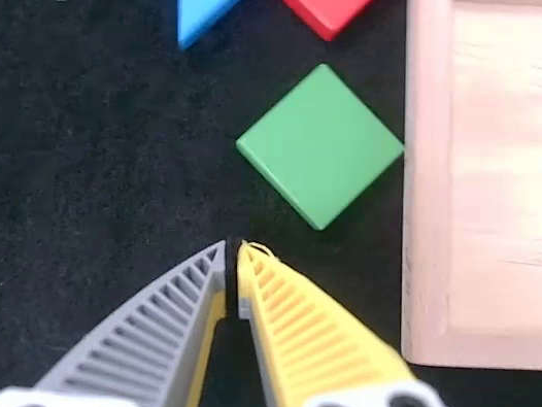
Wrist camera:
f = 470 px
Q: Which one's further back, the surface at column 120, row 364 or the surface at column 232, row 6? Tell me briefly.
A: The surface at column 232, row 6 is farther.
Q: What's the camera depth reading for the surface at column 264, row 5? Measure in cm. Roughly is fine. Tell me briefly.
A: It's 14 centimetres away.
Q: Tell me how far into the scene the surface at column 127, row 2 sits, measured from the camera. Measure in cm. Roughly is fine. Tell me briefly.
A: 14 centimetres or so.
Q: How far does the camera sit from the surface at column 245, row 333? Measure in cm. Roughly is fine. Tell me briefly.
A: Looks like 14 centimetres.
